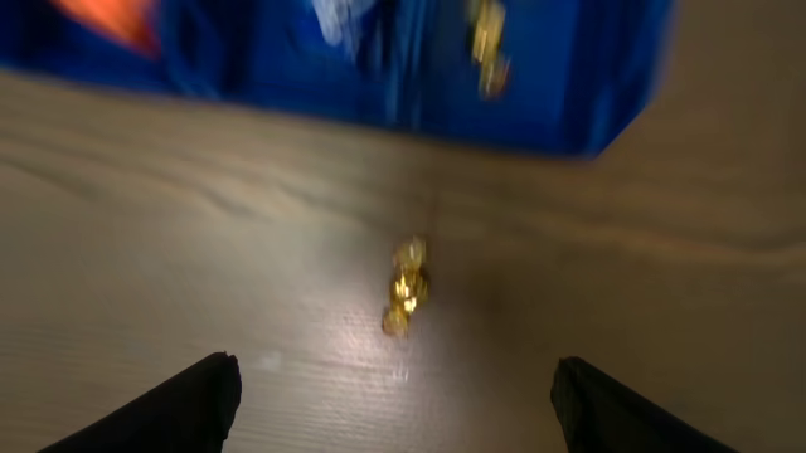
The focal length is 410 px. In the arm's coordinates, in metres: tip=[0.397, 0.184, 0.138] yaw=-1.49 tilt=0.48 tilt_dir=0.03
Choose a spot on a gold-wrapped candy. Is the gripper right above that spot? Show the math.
Gold-wrapped candy: pixel (407, 288)
Spot straight below the gripper: (397, 276)
Gap right in the image ≈ 0.006 m
Gap up in the image ≈ -0.007 m
Image right, in the arm's axes = (cos(yaw), sin(yaw)) = (cos(-1.49), sin(-1.49)) = (0.081, -0.997)
Image up, in the arm's axes = (-sin(yaw), cos(yaw)) = (0.997, 0.081)
Move = gap right × image right + gap up × image up = 0.006 × (0.081, -0.997) + (-0.007) × (0.997, 0.081) = (-0.006, -0.007) m
Goal = tip + move = (0.397, 0.184) + (-0.006, -0.007) = (0.391, 0.177) m
Distance to move = √((-0.006)² + (-0.007)²) = 0.009 m
Lined up (within 0.02 m)? 0.009 < 0.02, so yes
